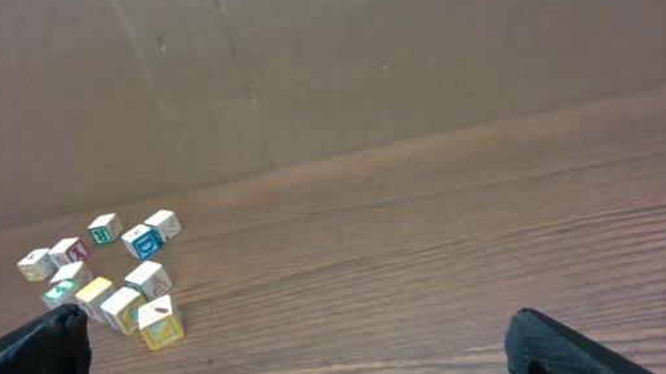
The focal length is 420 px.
depth to point (90, 70) ... 60.2 centimetres
which farther point (296, 47) or point (380, 333) ... Point (296, 47)
point (473, 59) to point (90, 70) straight line ... 55.1 centimetres
